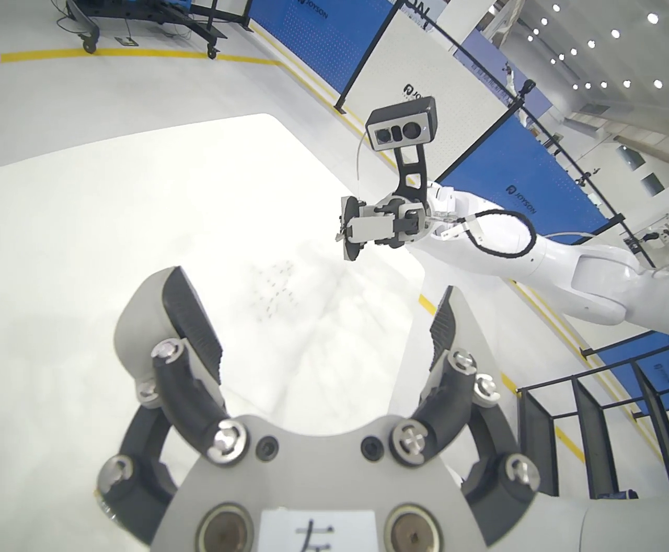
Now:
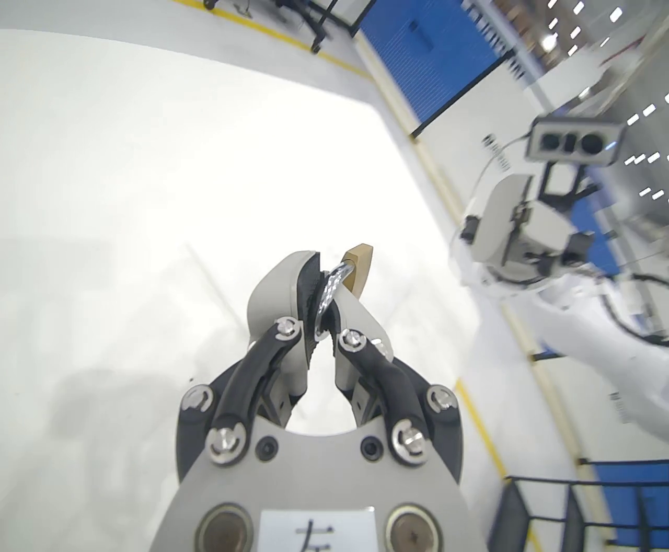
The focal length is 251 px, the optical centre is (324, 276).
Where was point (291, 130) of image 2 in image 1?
[186, 176]
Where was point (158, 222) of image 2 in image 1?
[90, 310]
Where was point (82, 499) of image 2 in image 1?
[106, 524]
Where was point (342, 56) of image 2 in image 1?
[242, 51]
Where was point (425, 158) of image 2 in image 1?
[355, 125]
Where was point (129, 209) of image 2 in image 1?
[64, 309]
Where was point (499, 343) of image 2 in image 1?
[477, 274]
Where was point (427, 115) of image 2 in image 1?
[344, 83]
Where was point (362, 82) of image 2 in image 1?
[270, 71]
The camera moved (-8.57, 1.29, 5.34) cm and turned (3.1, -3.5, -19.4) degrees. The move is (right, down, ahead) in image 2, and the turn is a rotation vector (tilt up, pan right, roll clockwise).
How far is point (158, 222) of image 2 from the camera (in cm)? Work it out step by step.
Match in image 1: (90, 310)
Lens distortion: too large to triangulate
Depth ≈ 20.3 cm
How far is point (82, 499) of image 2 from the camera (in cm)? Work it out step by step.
Match in image 1: (106, 524)
Lens distortion: too large to triangulate
Depth ≈ 12.7 cm
